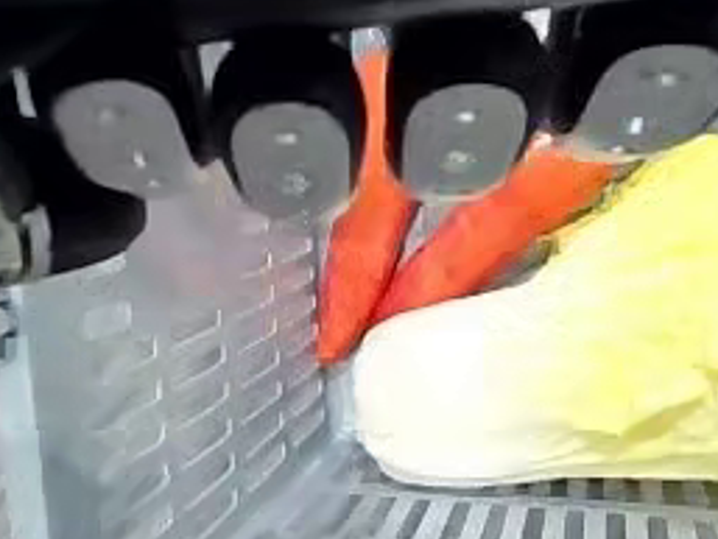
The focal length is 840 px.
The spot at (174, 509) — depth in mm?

274

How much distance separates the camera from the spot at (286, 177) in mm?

89

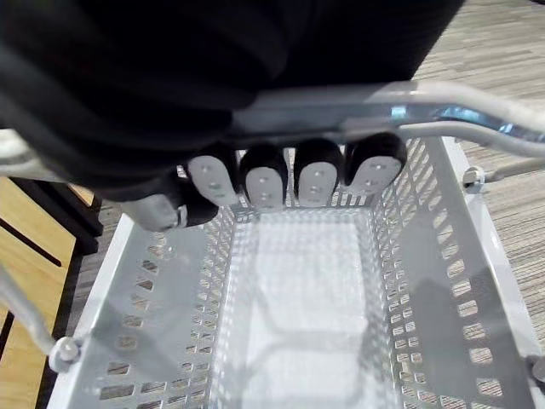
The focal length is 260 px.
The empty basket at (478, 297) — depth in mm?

157

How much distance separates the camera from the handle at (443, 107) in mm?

65

